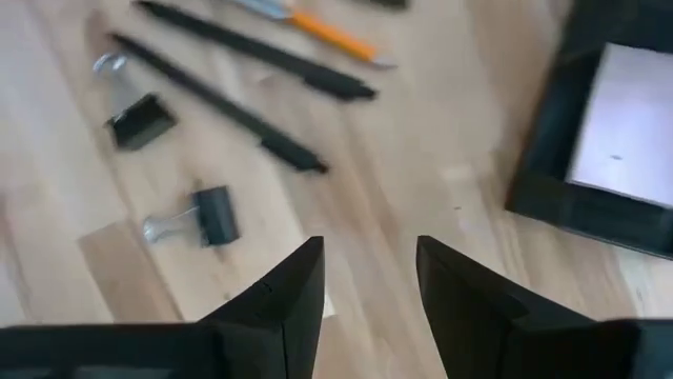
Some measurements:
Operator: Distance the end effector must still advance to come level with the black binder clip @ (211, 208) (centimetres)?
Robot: 8.1cm
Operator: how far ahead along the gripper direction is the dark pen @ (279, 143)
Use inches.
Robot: 3.8in
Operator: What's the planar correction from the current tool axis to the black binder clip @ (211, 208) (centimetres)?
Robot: 8.5cm to the left; 2.1cm down
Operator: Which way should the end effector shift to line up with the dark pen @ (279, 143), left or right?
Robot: left
